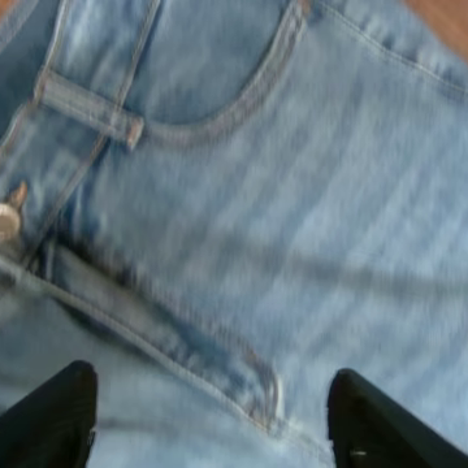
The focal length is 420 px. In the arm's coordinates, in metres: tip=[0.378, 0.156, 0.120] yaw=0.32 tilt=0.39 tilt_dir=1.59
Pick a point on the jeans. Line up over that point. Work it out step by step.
Jeans: at (299, 213)
Going straight down, the gripper lands at: (184, 281)
Offset right in the image: about 0.060 m
Offset up in the image: about 0.035 m
Image right, in the arm's axes = (cos(yaw), sin(yaw)) = (cos(0.32), sin(0.32)) = (0.949, 0.315)
Image up, in the arm's axes = (-sin(yaw), cos(yaw)) = (-0.315, 0.949)
Move = offset right * image right + offset up * image up = 0.060 * (0.949, 0.315) + 0.035 * (-0.315, 0.949) = (0.046, 0.052) m
Target = tip + move = (0.378, 0.156) + (0.046, 0.052) = (0.424, 0.208) m
Length of the move = sqrt(0.046^2 + 0.052^2) = 0.069 m
Already lined up (within 0.02 m)? 0.069 >= 0.02, so no
